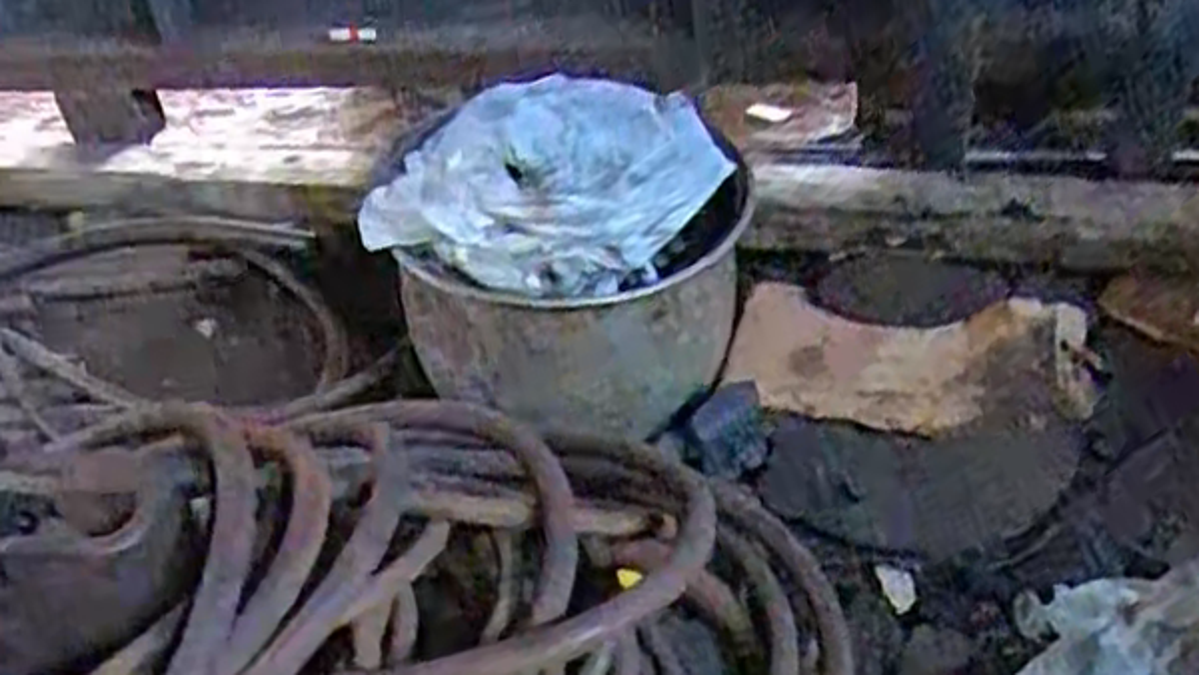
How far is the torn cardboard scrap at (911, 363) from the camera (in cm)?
80.9
